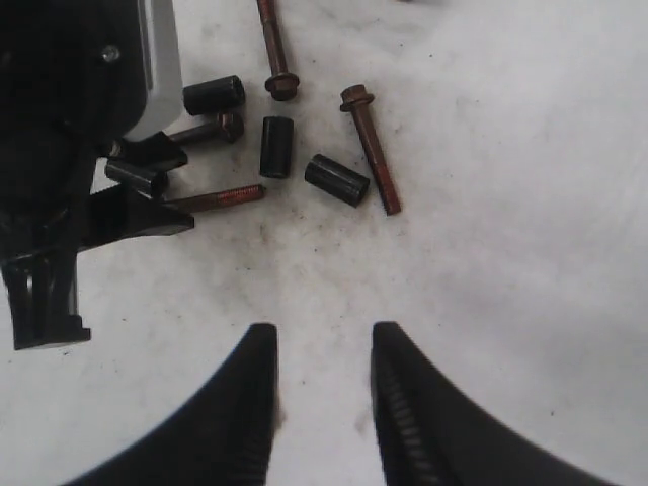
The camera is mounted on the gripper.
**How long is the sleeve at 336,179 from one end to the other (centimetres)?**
It comes to about 3.6 centimetres.

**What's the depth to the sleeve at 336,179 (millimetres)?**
276 millimetres from the camera.

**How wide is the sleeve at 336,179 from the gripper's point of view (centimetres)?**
I'd put it at 1.7 centimetres.

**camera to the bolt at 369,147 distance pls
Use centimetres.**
27.8 centimetres from the camera.

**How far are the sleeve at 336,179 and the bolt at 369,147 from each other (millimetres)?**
Approximately 26 millimetres.

